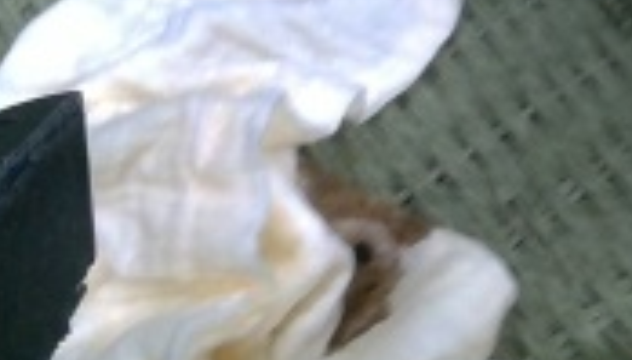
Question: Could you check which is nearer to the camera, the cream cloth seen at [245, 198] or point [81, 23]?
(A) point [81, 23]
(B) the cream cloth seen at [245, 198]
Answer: B

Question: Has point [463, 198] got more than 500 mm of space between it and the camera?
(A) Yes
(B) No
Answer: B

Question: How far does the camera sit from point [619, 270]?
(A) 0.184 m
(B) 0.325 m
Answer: A

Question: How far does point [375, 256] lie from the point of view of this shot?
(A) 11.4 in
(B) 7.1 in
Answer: B

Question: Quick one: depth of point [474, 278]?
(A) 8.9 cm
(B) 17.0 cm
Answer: B

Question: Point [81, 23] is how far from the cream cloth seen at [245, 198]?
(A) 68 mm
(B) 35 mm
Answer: A

